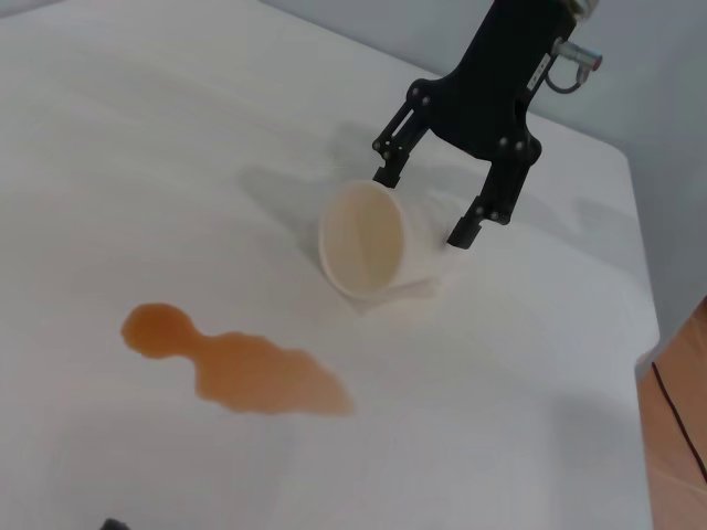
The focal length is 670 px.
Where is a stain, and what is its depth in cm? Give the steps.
Location: (246, 374)
Edges: (121, 330), (352, 409)
Apparent size = √((352 − 121)² + (409 − 330)²) = 244 px
True size ≈ 12.4 cm
Depth = focal length × true size / apparent size = 670 × 12.4 / 244 = 34.0 cm
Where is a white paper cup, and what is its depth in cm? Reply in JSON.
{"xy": [383, 236], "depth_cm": 44.0}
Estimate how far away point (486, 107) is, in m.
0.412
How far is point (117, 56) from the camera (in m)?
0.593
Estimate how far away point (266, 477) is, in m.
0.300
